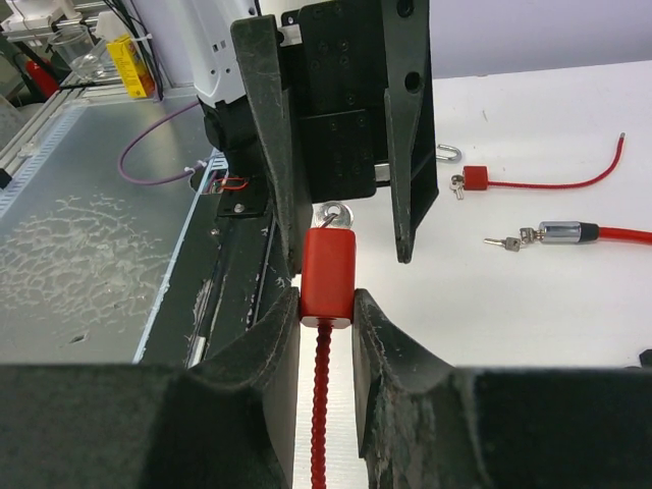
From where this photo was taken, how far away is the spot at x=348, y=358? Around 0.42 m
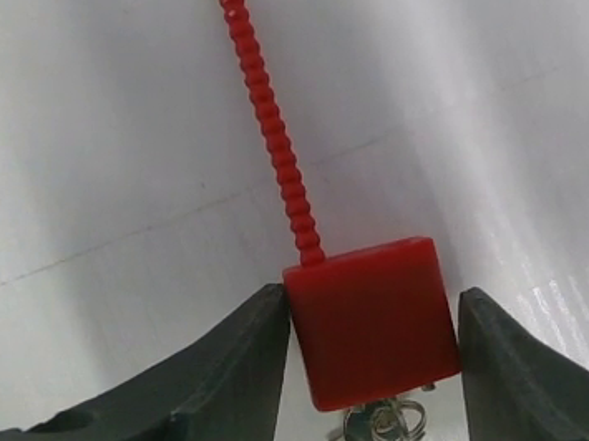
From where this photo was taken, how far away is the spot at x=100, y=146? Around 0.15 m
